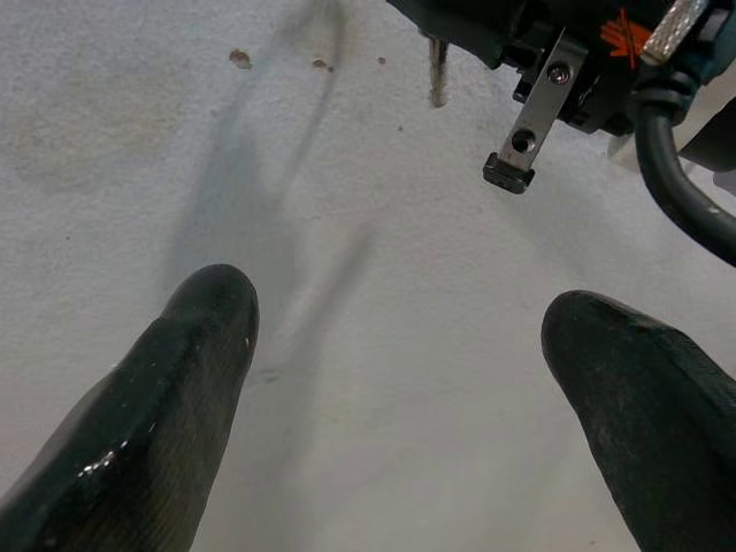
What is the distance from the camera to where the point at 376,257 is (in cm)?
26.4

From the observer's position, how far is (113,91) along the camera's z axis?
0.597ft

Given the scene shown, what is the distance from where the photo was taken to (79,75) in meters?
0.176

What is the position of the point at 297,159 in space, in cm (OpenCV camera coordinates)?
(-3.6, -5.6, 21.9)

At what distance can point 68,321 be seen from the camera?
0.229 m

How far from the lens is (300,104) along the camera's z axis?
0.677 feet

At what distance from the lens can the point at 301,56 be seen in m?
0.196

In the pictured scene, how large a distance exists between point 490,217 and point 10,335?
0.838 feet

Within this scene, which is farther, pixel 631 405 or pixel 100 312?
pixel 100 312

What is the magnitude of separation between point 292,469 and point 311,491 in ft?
0.120

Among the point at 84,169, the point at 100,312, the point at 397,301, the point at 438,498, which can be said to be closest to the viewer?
the point at 84,169

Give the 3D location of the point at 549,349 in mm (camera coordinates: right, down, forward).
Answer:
(39, 16, 102)

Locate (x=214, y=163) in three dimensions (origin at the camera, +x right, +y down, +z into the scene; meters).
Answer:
(-0.071, -0.051, 0.209)

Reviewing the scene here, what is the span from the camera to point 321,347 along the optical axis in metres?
0.289

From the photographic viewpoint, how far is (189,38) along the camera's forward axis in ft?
0.591

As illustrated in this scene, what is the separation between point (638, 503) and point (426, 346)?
24.3cm

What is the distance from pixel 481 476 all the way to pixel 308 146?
0.351 meters

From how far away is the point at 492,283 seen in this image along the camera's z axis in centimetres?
30.0

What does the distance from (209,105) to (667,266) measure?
321 millimetres

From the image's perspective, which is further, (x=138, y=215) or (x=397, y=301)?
(x=397, y=301)

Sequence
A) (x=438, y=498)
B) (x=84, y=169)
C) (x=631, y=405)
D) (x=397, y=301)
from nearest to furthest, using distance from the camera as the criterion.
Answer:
(x=631, y=405), (x=84, y=169), (x=397, y=301), (x=438, y=498)

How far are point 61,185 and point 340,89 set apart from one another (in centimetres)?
12.6

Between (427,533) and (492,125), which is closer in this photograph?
(492,125)
